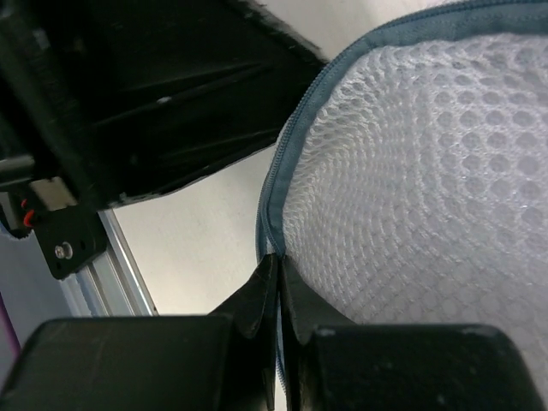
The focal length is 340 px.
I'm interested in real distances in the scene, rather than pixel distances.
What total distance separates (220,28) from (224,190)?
0.354 ft

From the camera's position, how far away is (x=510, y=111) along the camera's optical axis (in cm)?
9.1

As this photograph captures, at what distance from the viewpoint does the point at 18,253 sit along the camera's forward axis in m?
0.305

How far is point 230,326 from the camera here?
37mm

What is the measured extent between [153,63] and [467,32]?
8.9cm

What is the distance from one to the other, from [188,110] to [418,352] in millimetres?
81

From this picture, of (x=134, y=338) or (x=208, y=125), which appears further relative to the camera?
(x=208, y=125)

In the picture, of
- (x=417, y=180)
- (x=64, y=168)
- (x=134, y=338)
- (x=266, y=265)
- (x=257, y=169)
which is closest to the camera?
(x=134, y=338)

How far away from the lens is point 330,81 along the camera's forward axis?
0.353ft

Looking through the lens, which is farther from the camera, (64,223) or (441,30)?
(64,223)

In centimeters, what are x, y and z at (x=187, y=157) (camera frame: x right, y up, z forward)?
(-2.7, 1.6, 9.8)

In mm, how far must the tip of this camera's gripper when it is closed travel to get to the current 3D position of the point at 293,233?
20

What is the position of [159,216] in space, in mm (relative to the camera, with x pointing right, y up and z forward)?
(-76, -3, 212)

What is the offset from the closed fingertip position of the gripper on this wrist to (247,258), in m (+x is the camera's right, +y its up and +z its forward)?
(-0.017, -0.008, 0.033)

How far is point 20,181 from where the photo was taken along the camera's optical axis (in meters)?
0.082

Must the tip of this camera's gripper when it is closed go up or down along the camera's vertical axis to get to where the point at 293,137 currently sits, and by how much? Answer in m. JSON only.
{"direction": "up", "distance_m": 0.043}

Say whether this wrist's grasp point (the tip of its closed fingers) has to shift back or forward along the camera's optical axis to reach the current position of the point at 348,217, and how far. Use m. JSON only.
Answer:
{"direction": "back", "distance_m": 0.035}

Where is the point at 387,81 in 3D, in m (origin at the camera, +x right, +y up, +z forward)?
(0.034, 0.041, 0.107)

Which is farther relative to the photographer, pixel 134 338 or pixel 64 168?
pixel 64 168

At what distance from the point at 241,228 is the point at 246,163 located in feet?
0.114

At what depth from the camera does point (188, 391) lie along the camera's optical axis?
30mm

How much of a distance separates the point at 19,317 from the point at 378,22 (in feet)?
1.257

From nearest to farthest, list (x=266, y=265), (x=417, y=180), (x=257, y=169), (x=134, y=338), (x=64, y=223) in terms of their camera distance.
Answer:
1. (x=134, y=338)
2. (x=417, y=180)
3. (x=266, y=265)
4. (x=257, y=169)
5. (x=64, y=223)

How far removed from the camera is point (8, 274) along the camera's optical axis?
0.317 m

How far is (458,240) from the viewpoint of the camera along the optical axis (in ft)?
0.300

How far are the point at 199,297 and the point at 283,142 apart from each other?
12.8cm

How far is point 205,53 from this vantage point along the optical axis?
0.277 ft
